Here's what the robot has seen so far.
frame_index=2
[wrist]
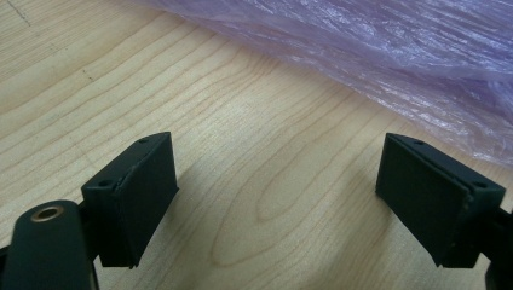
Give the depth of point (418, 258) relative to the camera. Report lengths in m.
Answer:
Approx. 0.092 metres
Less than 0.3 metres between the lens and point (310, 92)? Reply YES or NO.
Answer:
YES
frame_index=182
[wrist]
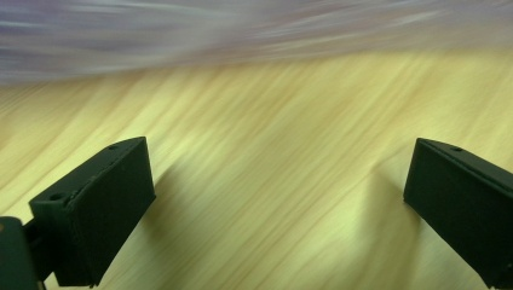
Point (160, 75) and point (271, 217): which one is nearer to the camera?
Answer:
Point (271, 217)
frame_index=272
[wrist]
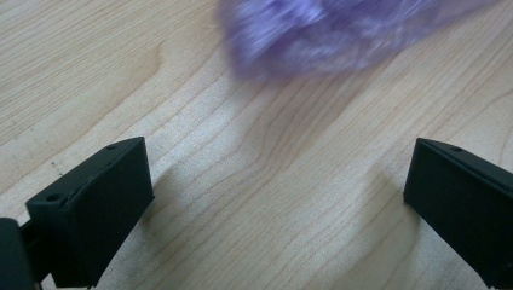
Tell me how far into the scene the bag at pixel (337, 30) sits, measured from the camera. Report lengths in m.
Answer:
Approx. 0.130 metres
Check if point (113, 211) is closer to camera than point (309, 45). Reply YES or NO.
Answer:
YES
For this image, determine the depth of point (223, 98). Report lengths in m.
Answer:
Approx. 0.113 metres
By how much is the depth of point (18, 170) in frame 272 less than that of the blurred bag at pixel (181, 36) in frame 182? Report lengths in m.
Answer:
0.027 metres
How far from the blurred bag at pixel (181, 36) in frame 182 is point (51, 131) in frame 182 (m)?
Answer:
Approx. 0.070 metres
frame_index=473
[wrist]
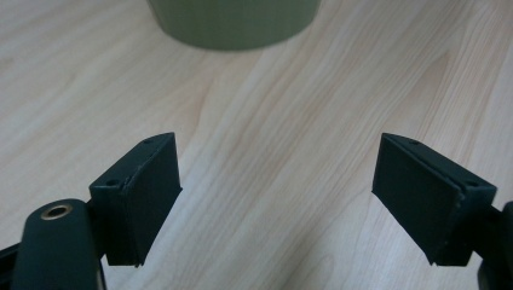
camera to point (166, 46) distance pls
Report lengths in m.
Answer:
Approx. 0.225 metres
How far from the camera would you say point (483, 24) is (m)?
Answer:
Approx. 0.237 metres
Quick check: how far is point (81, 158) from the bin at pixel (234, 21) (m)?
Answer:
Approx. 0.144 metres
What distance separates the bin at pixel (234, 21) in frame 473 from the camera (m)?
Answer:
Approx. 0.199 metres
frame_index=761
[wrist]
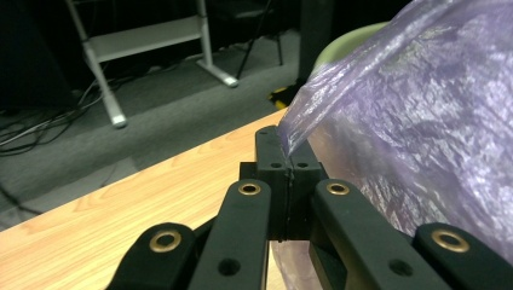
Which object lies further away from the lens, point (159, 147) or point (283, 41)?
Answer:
Point (283, 41)
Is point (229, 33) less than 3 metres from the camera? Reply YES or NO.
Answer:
YES
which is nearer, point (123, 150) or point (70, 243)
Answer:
Point (70, 243)
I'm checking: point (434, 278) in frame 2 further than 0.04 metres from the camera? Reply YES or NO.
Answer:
YES
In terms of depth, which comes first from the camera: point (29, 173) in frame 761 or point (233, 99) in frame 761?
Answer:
Point (29, 173) in frame 761
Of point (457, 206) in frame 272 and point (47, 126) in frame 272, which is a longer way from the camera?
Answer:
Point (47, 126) in frame 272
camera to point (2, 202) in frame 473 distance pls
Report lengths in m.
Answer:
Approx. 0.154 metres
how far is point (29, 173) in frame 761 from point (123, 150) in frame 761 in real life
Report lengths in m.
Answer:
Approx. 0.415 metres
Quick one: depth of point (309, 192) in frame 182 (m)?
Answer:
Approx. 0.097 metres
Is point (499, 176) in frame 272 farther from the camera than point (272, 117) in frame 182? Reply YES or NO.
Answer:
NO
